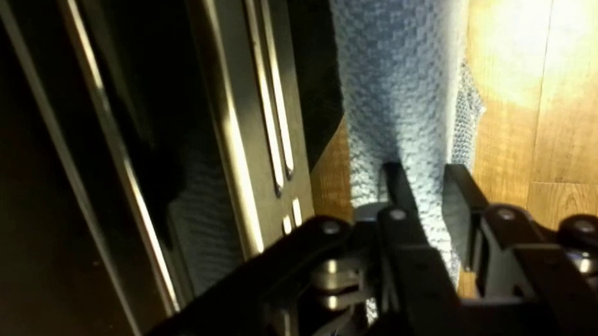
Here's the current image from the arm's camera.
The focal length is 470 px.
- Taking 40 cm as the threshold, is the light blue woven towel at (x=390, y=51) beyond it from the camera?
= No
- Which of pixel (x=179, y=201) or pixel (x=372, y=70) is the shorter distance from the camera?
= pixel (x=179, y=201)
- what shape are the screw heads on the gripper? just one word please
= round
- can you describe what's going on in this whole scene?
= a black gripper is at the bottom, with its fingers around a pale bluish-white textured cloth. on the left there's a dark, shiny surface with metal trim, and a light brown wood-look floor shows on the right.
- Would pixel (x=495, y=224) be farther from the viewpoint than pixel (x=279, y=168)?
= No
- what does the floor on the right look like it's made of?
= it looks like it's made of wood.
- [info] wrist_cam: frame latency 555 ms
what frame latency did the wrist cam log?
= the wrist cam logged a frame latency of 555 ms.
